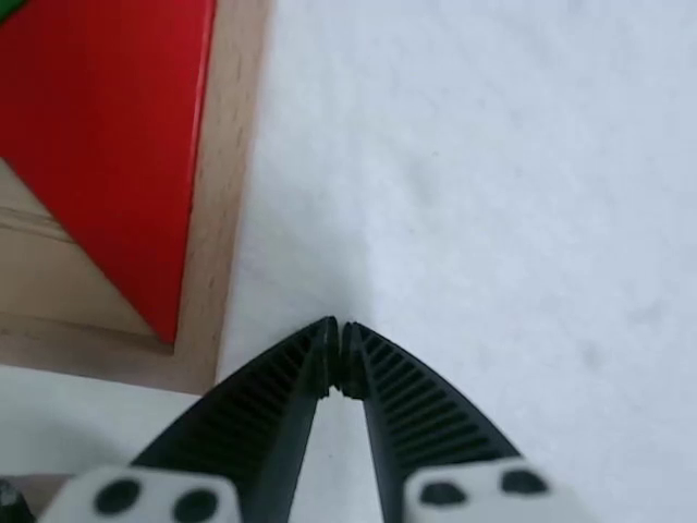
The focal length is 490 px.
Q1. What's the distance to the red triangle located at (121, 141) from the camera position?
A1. 10.6 cm

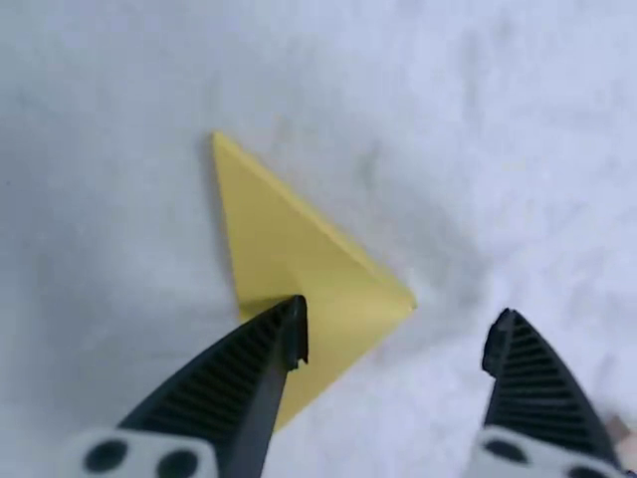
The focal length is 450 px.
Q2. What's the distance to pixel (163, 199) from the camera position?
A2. 13.6 cm

